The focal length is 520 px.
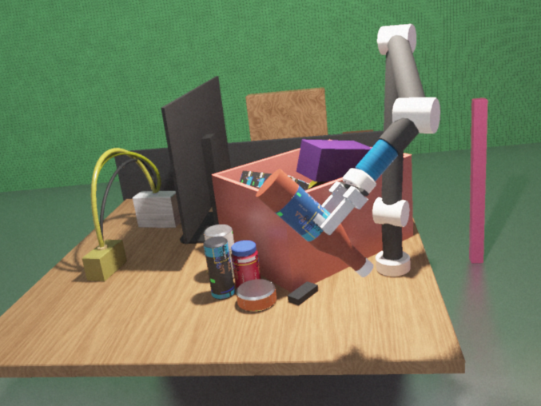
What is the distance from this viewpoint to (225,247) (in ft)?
3.713

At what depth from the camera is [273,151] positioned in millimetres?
1788

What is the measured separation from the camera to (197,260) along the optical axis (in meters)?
1.370

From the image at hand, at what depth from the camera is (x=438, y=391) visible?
1.759 meters

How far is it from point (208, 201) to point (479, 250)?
156.3 cm

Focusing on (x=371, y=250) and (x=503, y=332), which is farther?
(x=503, y=332)

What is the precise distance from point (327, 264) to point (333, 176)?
0.734ft

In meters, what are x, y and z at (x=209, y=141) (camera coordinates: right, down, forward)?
(-0.168, -0.172, 1.442)

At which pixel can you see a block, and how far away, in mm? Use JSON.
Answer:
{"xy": [303, 293], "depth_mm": 1124}

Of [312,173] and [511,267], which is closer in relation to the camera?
[312,173]

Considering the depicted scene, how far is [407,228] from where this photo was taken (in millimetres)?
1347

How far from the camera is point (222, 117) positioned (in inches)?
66.95

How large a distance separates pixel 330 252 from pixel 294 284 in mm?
299

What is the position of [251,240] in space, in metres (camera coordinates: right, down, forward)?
(-0.046, 0.088, 1.244)

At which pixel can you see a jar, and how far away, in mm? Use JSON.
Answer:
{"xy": [244, 262], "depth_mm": 1154}

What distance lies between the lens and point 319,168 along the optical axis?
4.089ft

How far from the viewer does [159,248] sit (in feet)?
4.802

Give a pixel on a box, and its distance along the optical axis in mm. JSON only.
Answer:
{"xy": [329, 158], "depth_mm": 1253}

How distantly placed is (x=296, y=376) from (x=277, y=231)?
954mm

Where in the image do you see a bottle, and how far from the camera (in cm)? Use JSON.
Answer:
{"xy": [309, 220], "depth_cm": 84.3}
